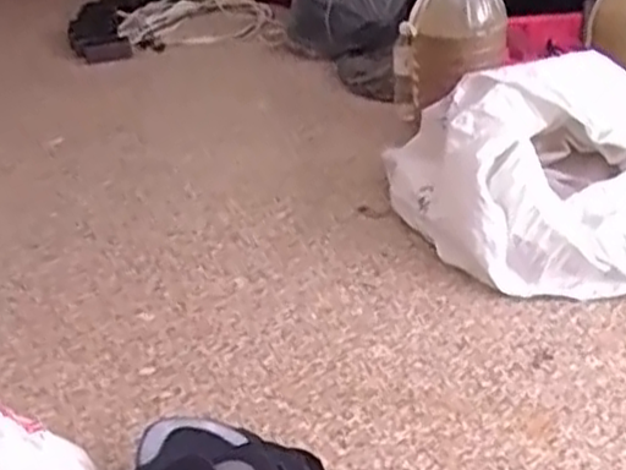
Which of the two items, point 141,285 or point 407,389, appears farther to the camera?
point 141,285

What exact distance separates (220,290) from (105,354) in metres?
0.201

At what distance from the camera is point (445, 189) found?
1.377m

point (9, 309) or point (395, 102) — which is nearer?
point (9, 309)

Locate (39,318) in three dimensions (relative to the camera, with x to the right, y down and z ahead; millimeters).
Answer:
(-434, 133, 1378)

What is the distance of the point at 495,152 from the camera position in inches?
54.05

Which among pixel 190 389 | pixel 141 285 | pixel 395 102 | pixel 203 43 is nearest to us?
pixel 190 389

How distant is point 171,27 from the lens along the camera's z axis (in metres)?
2.063

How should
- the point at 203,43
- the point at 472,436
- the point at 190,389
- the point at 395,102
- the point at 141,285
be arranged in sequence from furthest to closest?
the point at 203,43 → the point at 395,102 → the point at 141,285 → the point at 190,389 → the point at 472,436

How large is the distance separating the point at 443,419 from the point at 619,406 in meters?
0.239

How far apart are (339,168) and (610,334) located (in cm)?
57.3

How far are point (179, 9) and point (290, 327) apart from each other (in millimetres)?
1050

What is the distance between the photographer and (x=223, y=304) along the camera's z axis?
1.357 m

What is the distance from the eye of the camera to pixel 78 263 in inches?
57.14

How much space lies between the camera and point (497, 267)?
1330 millimetres

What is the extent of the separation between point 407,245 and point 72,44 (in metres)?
0.883

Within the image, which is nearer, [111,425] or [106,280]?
[111,425]

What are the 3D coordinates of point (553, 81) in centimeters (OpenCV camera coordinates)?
(42.0, -26.8, 146.7)

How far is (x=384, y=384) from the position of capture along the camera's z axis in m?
1.191

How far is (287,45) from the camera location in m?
1.878

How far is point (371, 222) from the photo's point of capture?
59.40 inches

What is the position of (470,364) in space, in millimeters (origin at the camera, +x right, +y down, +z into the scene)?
(228, 187, 1223)

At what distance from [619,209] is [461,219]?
0.261 meters
